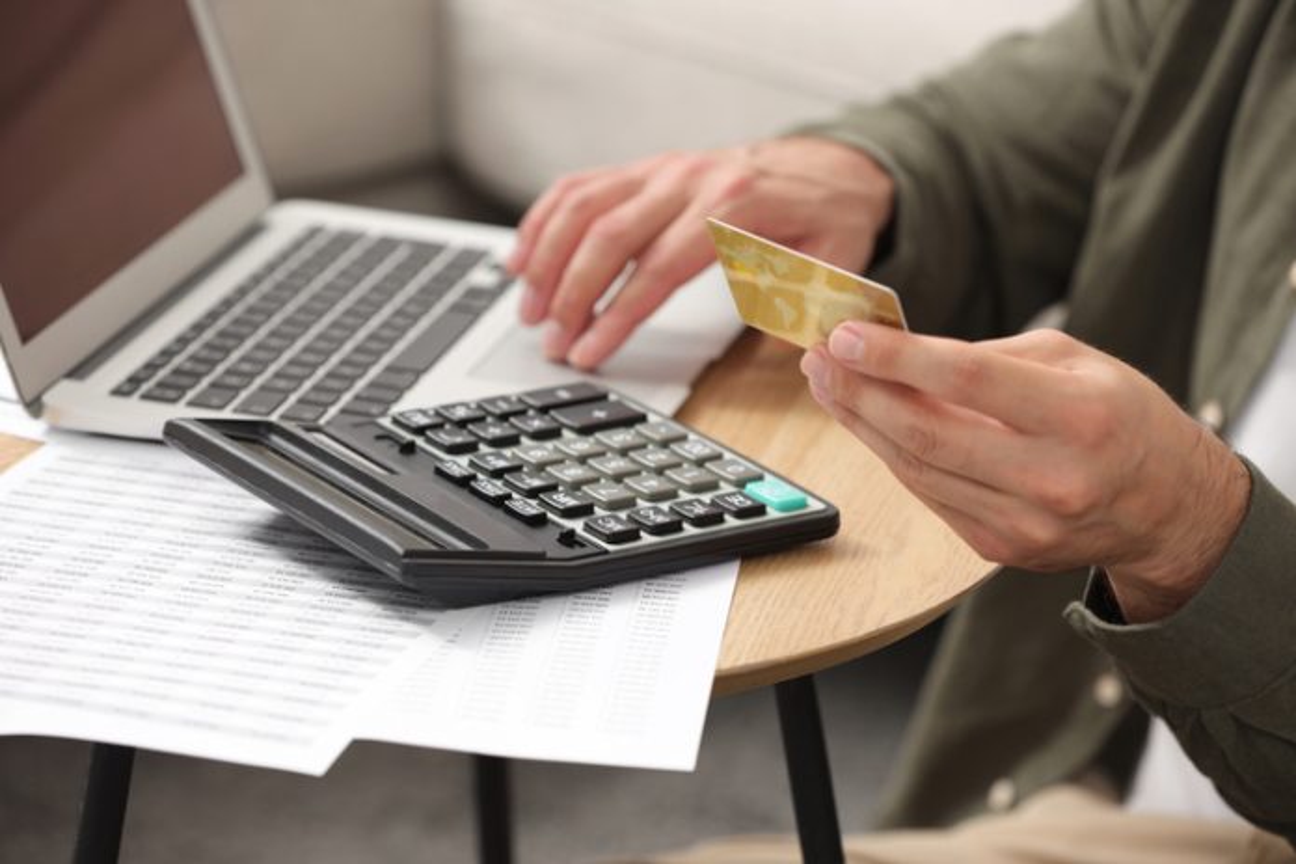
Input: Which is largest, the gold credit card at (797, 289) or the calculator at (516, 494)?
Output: calculator
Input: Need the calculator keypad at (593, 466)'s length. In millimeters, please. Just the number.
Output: 167
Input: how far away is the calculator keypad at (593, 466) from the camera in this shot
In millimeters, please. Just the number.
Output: 1040
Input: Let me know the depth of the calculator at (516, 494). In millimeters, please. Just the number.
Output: 1012
